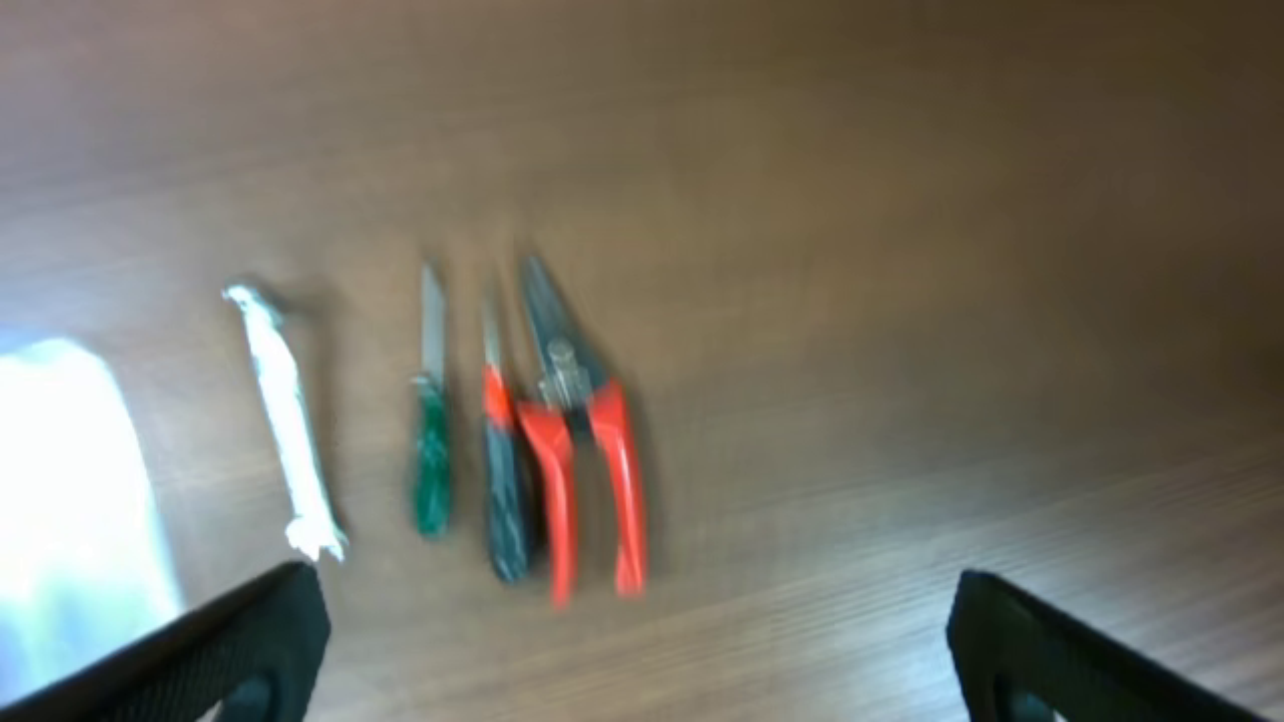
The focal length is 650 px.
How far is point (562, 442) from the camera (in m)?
0.312
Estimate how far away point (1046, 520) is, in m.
0.350
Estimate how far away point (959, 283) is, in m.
0.353
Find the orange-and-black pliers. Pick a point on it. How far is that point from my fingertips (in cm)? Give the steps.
Where the fingertips would meet: pixel (634, 597), depth: about 9.5 cm
Orange-and-black pliers: pixel (582, 408), depth: about 32.3 cm
Ahead = object depth - fingertip depth = 32.3 - 9.5 = 22.8 cm
Right of the fingertips: about -2.6 cm
Down from the fingertips: about -1.0 cm
Straight-line distance = sqrt(ahead^2 + right^2 + down^2) = sqrt(22.8^2 + (-2.6)^2 + (-1.0)^2) = 23.0 cm
